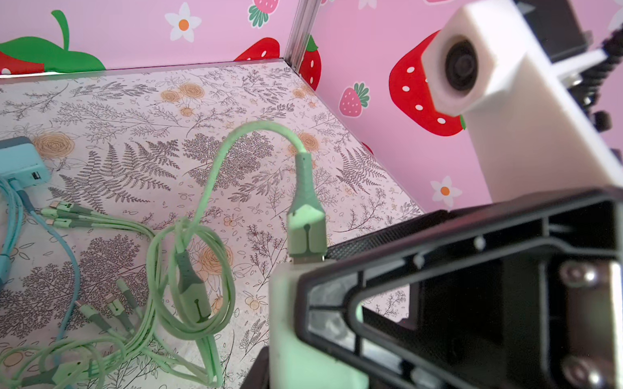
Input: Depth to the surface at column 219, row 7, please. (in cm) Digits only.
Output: 52.9
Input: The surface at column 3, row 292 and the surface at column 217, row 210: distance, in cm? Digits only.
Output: 20.6
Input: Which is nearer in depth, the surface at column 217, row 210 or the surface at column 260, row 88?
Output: surface at column 217, row 210
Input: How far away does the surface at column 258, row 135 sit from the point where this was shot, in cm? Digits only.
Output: 49.1
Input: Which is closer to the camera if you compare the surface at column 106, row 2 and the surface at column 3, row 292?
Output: surface at column 3, row 292
